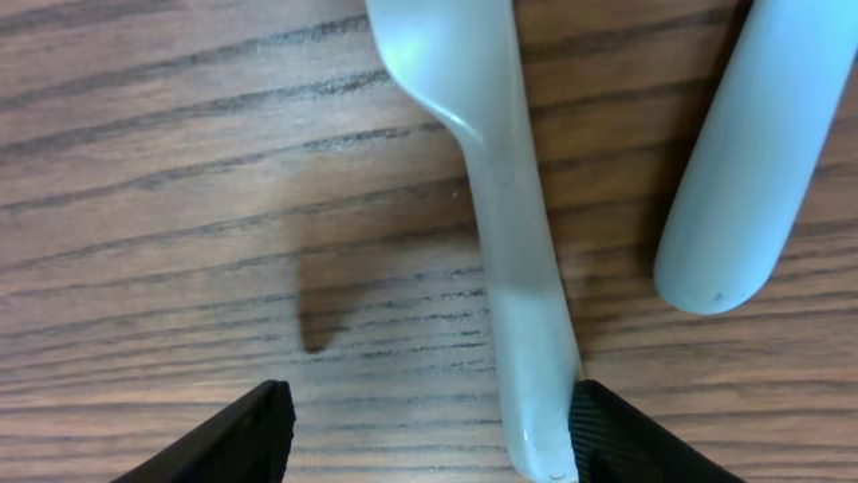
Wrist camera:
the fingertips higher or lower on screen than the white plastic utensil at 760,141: lower
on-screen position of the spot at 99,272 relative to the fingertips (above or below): above
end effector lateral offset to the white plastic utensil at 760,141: right 56 mm
